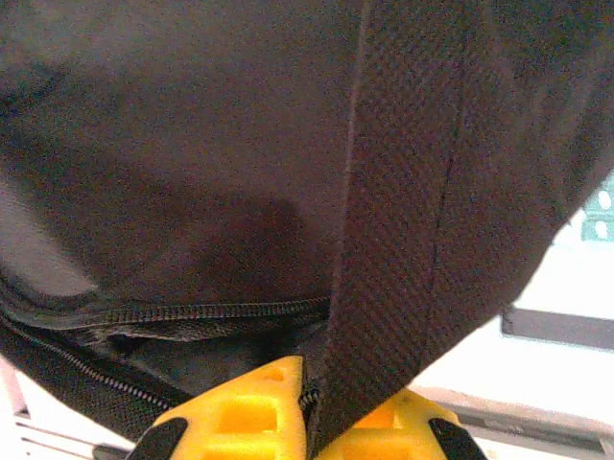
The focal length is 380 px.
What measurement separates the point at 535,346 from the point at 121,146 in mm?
304

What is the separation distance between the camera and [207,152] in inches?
8.39

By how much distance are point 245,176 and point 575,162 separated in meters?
0.170

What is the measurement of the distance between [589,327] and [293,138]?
0.224 metres

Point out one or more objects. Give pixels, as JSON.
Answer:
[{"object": "zip", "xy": [193, 310]}]

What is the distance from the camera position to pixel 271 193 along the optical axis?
20.5 centimetres

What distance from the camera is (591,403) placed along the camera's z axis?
0.257m

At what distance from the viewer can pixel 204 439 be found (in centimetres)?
6.2

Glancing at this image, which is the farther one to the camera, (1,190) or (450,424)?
(1,190)

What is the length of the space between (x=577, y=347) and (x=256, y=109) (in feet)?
0.808

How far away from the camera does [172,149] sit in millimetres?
218

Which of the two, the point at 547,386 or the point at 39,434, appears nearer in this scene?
the point at 547,386

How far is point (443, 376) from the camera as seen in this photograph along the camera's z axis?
297 mm

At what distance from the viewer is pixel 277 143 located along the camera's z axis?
0.668 ft

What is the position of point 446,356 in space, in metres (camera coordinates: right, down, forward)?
(0.109, 0.096, 0.294)

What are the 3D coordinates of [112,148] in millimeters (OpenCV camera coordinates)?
(-116, -51, 224)

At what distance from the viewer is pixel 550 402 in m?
0.268

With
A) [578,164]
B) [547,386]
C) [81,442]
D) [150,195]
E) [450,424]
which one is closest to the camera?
[450,424]
